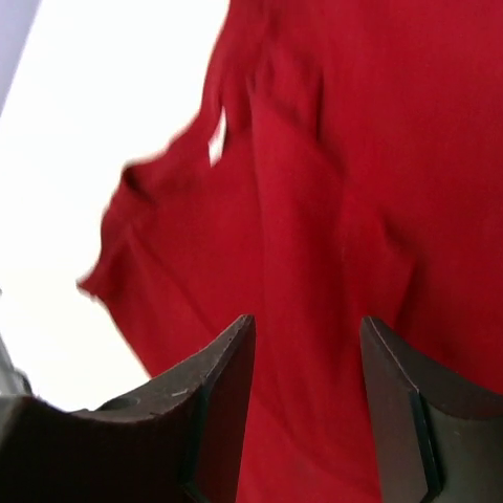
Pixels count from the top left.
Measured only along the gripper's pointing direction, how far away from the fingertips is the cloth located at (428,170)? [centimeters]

6.3 cm or so.

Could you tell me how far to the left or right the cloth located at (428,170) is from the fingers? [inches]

Estimate: 2.1 in to the right.

